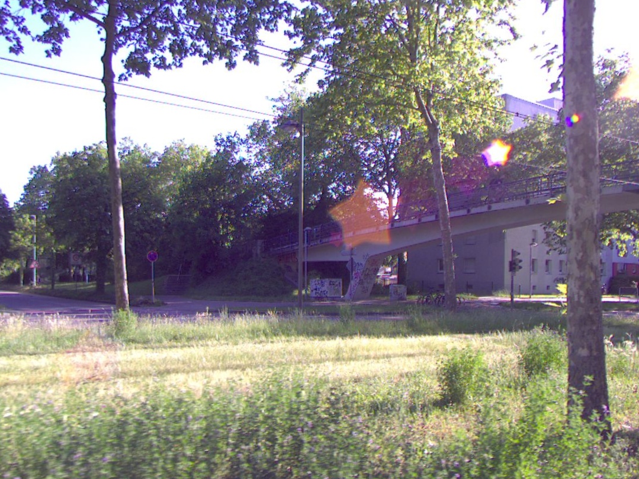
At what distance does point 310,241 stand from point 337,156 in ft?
21.5

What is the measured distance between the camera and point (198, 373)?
304 inches

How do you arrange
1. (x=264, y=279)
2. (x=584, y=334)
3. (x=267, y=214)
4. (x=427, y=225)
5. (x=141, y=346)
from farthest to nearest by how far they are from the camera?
(x=267, y=214) → (x=264, y=279) → (x=427, y=225) → (x=141, y=346) → (x=584, y=334)

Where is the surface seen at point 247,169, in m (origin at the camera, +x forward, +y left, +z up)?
(53.42, 6.70, 6.16)

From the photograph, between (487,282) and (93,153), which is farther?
(487,282)

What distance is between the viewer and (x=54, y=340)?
10598 millimetres

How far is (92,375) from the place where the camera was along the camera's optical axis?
758cm

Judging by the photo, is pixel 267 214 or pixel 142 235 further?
pixel 267 214

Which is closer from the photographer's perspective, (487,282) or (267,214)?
(267,214)

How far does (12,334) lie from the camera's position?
34.5ft

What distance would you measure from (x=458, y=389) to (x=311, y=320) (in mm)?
7984

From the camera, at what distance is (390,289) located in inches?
1623

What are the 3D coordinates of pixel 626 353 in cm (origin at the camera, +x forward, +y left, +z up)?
(954, -471, -171)

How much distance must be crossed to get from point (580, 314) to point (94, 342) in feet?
28.5

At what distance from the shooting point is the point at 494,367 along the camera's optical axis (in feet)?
25.0

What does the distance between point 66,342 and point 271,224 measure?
42.9 m

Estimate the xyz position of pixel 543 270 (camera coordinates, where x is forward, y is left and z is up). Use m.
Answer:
(62.01, -22.51, -3.10)

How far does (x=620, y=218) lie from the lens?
43.2m

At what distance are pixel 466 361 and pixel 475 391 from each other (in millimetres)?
323

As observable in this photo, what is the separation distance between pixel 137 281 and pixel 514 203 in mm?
30523

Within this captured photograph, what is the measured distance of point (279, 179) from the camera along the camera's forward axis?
5309cm

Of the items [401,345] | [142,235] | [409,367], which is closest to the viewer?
[409,367]

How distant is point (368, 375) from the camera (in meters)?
7.62
